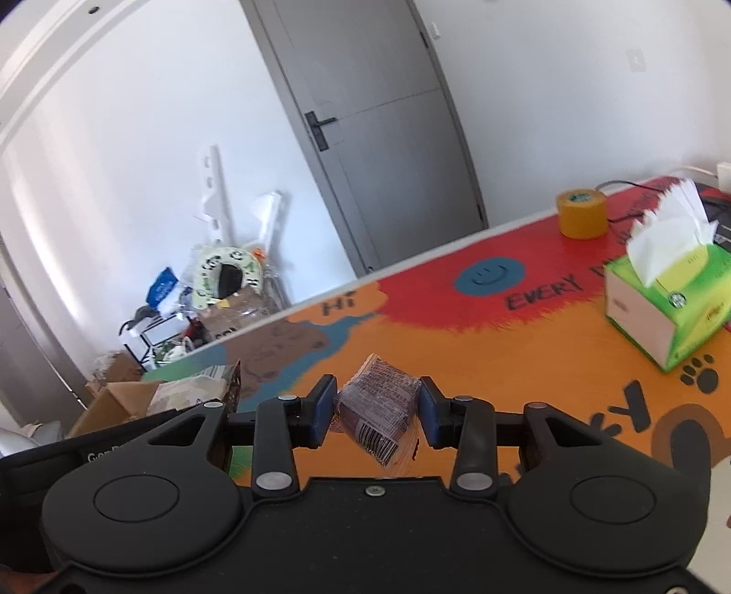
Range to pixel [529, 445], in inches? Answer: 3.0 in.
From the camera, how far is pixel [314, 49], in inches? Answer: 56.5 in.
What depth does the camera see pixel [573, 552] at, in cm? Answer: 3.5 cm.
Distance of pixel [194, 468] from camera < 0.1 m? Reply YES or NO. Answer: YES.
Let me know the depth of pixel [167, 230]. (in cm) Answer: 177.0 cm.
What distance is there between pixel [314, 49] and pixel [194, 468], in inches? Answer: 77.5 in.
